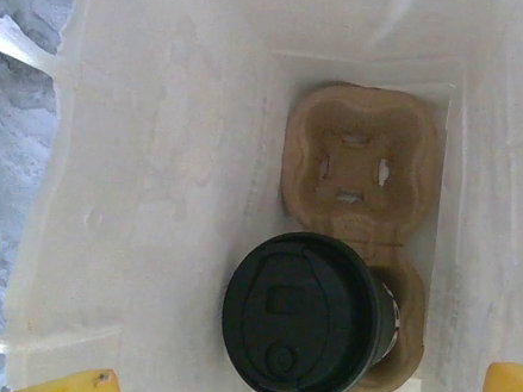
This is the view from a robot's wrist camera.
(1) After turning the picture upside down, would the coffee end up nearer the top edge than the cardboard carrier?
Solution: yes
(2) Seen through the front of a slide of this image, which side holds the cardboard carrier, right or left?
Solution: right
(3) Seen from the wrist camera, if the arm fetches the cardboard carrier and brings it back to the gripper's starting point, is the trip back a move to the left?
Solution: yes
(4) If the gripper always grabs whichever remaining object is closest to the camera, would it grab the coffee later than the cardboard carrier?
Solution: no
